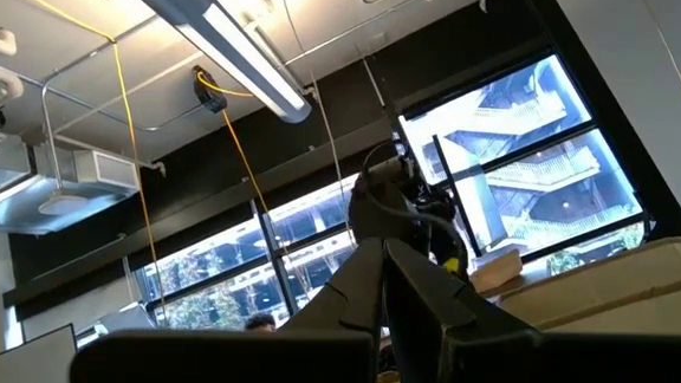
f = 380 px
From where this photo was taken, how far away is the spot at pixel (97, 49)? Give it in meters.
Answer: 2.68 meters
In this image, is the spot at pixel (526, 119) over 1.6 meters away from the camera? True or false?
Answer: True
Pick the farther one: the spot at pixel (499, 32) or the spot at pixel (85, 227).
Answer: The spot at pixel (85, 227)
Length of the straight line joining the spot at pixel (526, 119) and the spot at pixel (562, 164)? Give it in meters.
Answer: 0.49 meters
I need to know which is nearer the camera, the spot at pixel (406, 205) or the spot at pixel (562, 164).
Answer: The spot at pixel (406, 205)
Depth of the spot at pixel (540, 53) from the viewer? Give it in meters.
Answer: 3.33 meters
